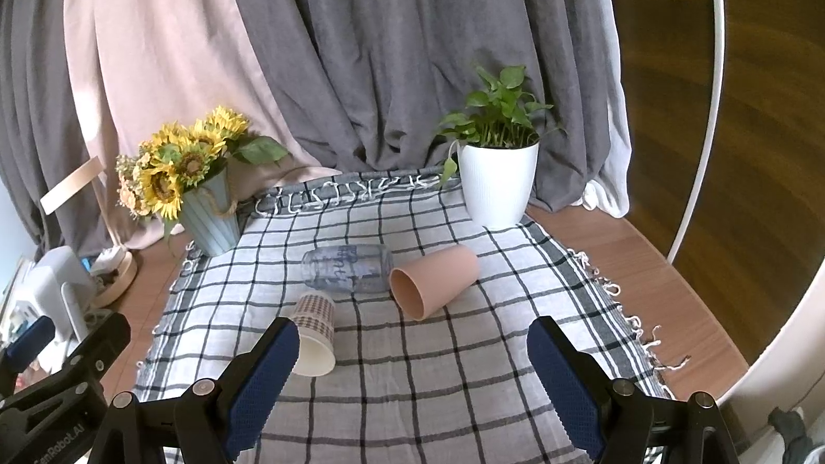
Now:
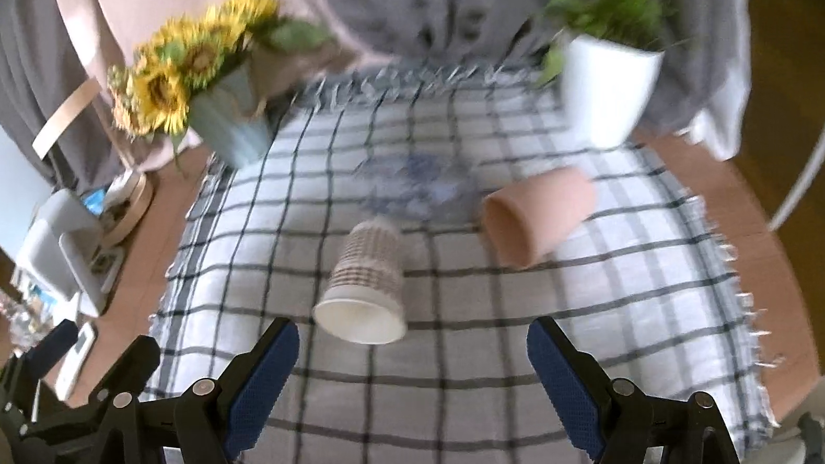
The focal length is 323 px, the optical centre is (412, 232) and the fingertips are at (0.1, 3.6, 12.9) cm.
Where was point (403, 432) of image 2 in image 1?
[336, 435]
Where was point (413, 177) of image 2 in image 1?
[347, 263]
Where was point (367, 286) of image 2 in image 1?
[315, 330]
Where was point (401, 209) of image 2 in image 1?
[336, 286]
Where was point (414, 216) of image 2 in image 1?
[345, 290]
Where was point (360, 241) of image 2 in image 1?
[309, 302]
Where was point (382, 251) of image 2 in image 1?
[323, 311]
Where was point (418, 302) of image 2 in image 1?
[346, 347]
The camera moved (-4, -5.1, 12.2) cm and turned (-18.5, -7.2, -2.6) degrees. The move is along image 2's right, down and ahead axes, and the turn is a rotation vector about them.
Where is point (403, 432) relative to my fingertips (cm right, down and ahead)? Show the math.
Match in image 1: (336, 435)
Lens distortion: too large to triangulate
Depth ≈ 22.0 cm
Right of the camera ≈ -0.7 cm
Down from the camera ≈ 15.9 cm
Offset = (right, down, depth) − fingertips = (-0.7, 15.9, 22.0) − (0.1, 3.6, 12.9) = (-0.8, 12.3, 9.1) cm
Between the fingers? no
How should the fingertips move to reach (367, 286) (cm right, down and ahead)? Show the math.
Match in image 1: (315, 330)
Lens distortion: too large to triangulate
Depth ≈ 23.6 cm
Right of the camera = (x − centre x) × depth ÷ focal length = (367 − 412) × 23.6 ÷ 323 = -3.3 cm
Down from the camera = (y − centre y) × depth ÷ focal length = (286 − 232) × 23.6 ÷ 323 = 3.9 cm
Offset = (right, down, depth) − fingertips = (-3.3, 3.9, 23.6) − (0.1, 3.6, 12.9) = (-3.4, 0.3, 10.7) cm
Between the fingers? no
